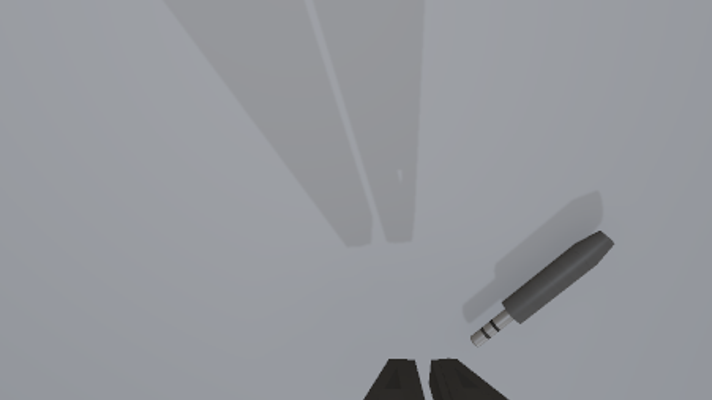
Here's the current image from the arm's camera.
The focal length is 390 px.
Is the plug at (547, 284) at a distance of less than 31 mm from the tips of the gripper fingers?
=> No
